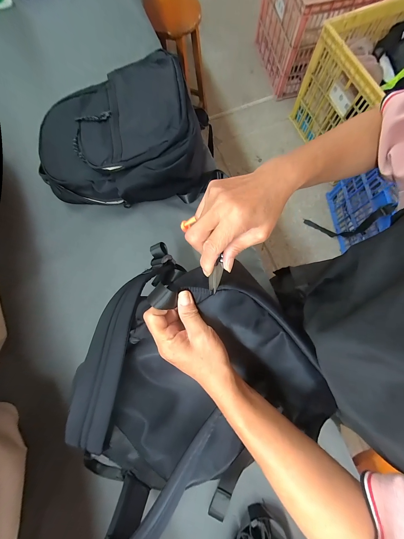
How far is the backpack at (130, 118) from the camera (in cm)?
47.1
